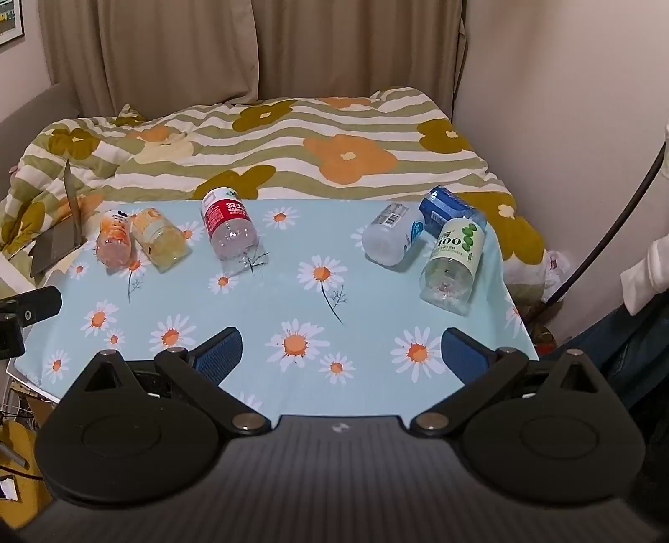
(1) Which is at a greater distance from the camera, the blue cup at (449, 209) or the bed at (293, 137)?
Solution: bed
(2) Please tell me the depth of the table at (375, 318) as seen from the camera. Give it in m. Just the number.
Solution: 0.348
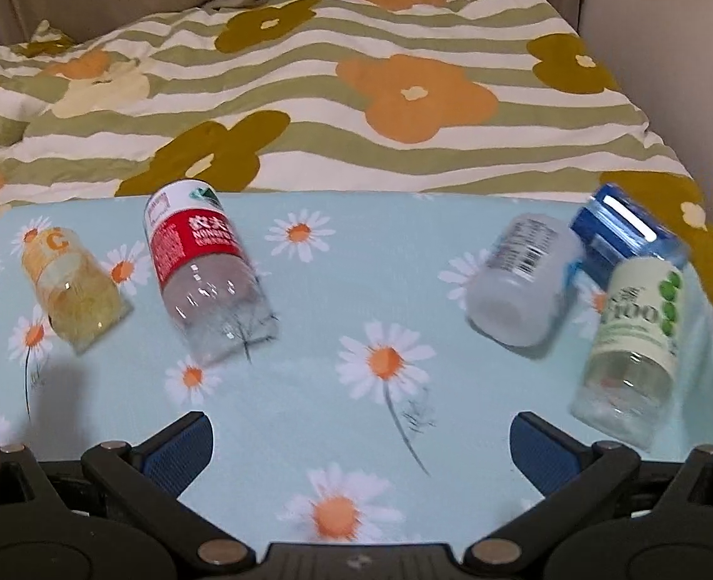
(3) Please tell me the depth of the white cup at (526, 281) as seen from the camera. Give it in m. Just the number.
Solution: 0.258
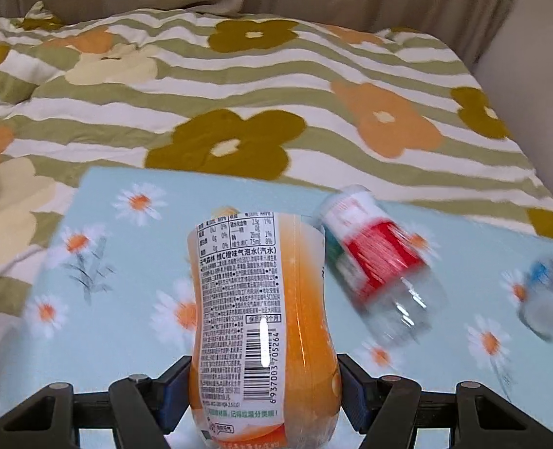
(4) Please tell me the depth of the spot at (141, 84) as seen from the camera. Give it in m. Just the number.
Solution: 0.767
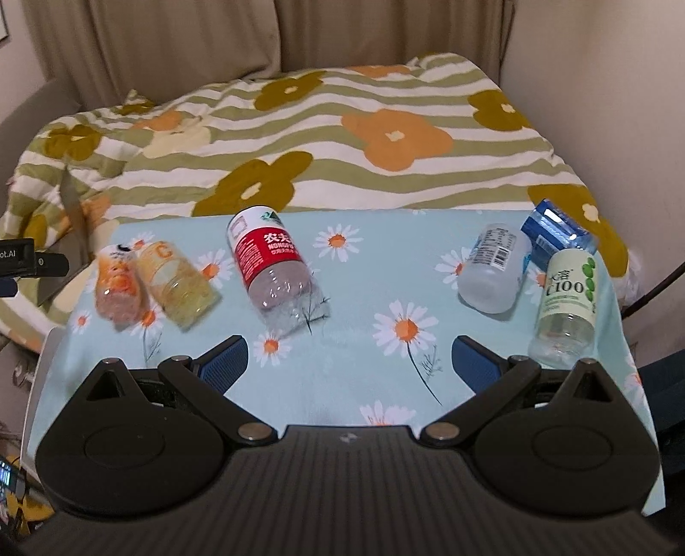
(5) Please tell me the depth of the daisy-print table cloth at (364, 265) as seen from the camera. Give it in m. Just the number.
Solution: 0.334
